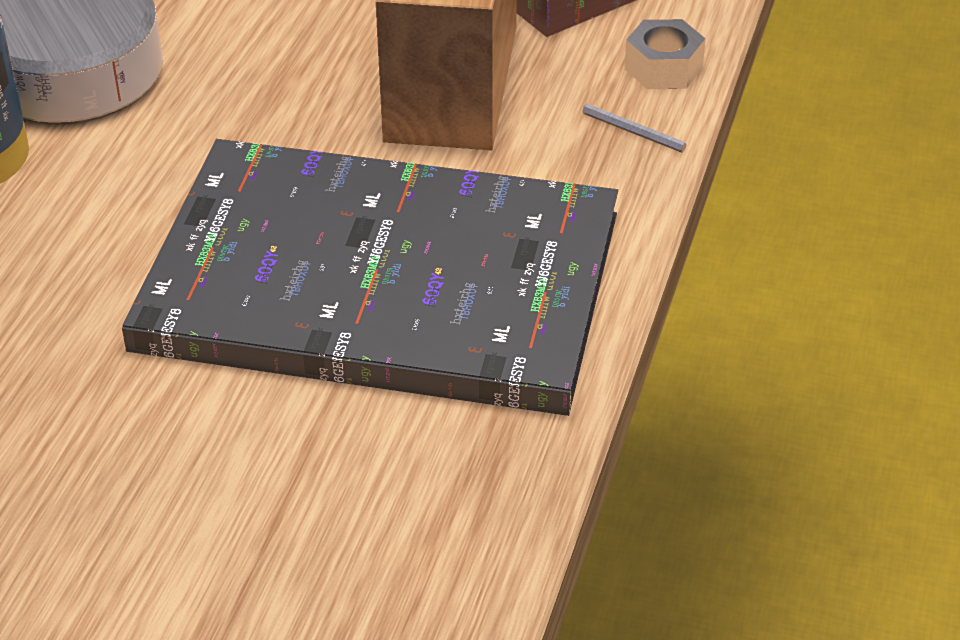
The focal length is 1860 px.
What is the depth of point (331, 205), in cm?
78.2
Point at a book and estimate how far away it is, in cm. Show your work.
Pixel: (380, 275)
Opposite edges: (165, 240), (595, 302)
Apparent span = √((595 - 165)² + (302 - 240)²) = 434 px
Physical span ≈ 17.9 cm
Distance = focal length × physical span / apparent span = 1860 × 17.9 / 434 = 76.7 cm
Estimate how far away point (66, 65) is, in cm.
82.3
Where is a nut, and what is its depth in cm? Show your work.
Pixel: (664, 54)
Opposite edges: (625, 54), (703, 54)
Apparent span = 703 - 625 = 78 px
Physical span ≈ 3.6 cm
Distance = focal length × physical span / apparent span = 1860 × 3.6 / 78 = 85.8 cm
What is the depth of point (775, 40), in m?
2.303
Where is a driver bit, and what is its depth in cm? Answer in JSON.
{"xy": [634, 128], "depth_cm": 83.6}
